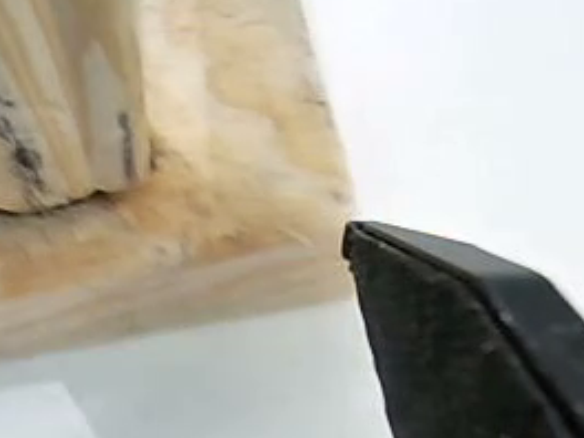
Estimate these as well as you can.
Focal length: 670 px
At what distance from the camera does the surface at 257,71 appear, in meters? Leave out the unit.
0.13

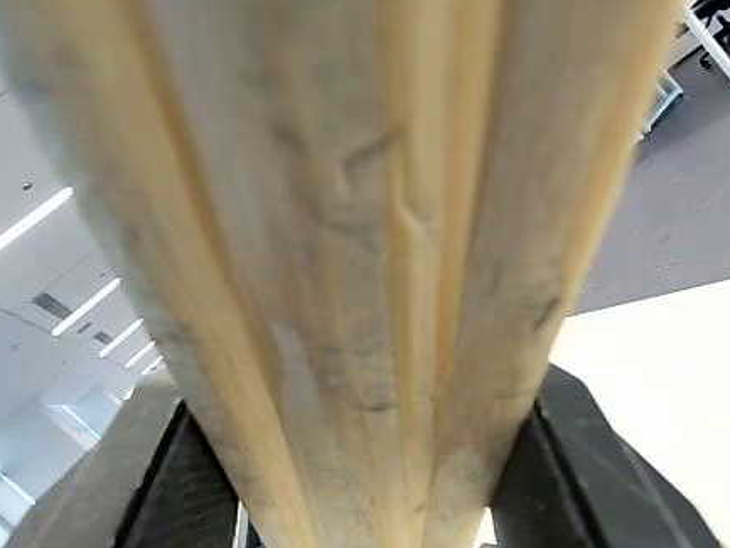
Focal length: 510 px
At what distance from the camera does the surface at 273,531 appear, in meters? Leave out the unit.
0.08

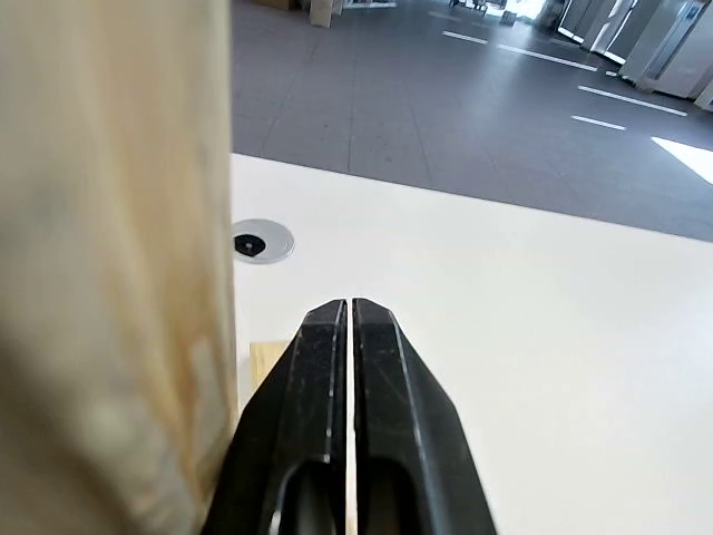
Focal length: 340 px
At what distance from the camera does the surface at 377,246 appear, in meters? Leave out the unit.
0.32

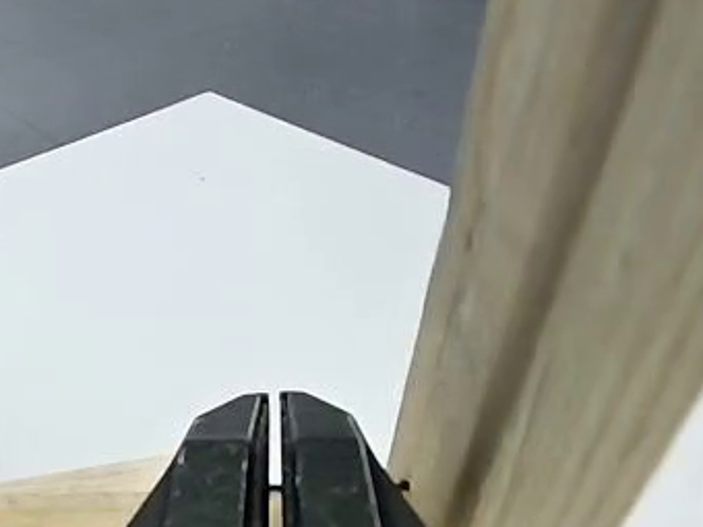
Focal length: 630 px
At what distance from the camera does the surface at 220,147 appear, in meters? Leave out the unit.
0.58

